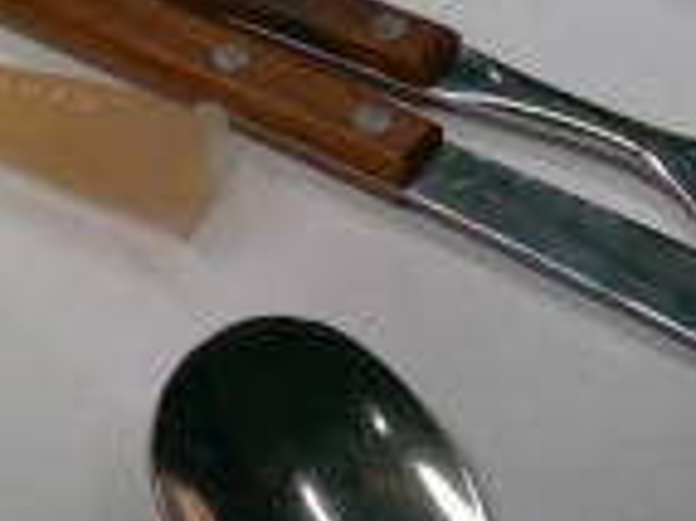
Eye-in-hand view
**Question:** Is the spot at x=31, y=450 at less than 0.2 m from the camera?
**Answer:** yep

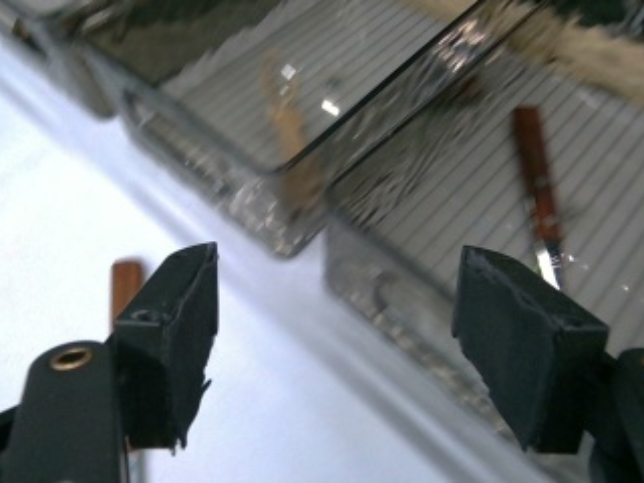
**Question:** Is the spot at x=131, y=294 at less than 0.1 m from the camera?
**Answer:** nope

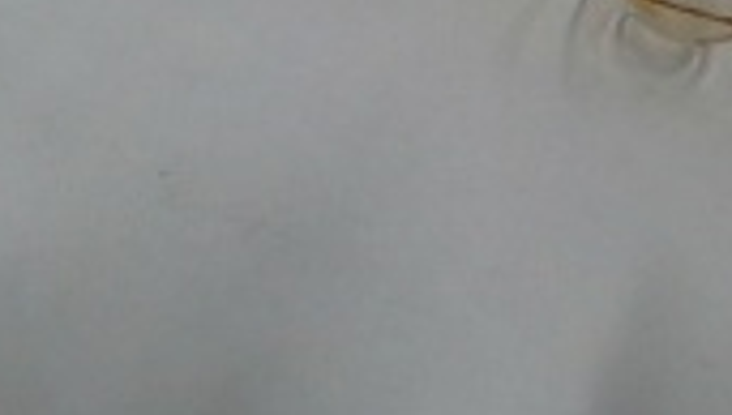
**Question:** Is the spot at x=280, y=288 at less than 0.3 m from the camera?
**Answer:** yep

